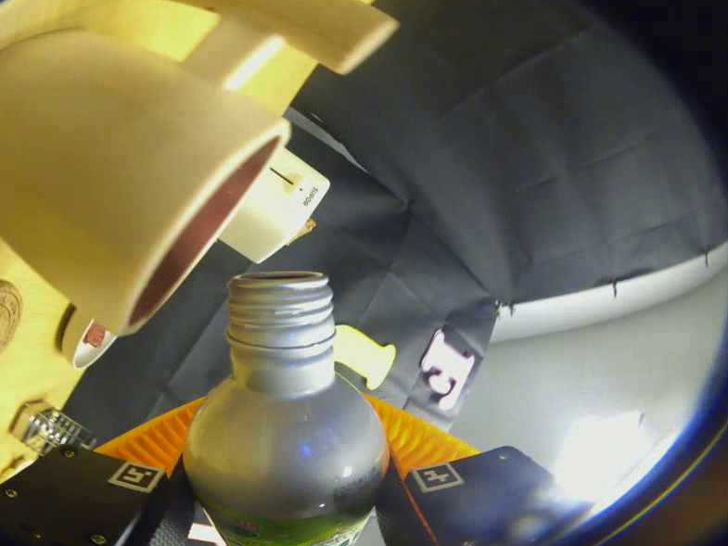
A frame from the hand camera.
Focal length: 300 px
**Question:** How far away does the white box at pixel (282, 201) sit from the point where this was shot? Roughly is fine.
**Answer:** The white box at pixel (282, 201) sits about 35 cm away.

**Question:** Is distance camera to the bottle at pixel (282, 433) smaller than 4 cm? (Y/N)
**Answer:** N

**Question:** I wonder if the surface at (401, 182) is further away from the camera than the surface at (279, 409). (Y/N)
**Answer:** Y

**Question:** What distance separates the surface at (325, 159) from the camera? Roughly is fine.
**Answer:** It's roughly 92 cm from the lens.

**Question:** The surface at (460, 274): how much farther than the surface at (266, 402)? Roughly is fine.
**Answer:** Around 123 cm, I think.

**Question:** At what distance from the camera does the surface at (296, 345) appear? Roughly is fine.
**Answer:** Estimated at 7 cm.

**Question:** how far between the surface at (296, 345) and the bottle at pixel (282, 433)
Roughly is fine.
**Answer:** approx 3 cm

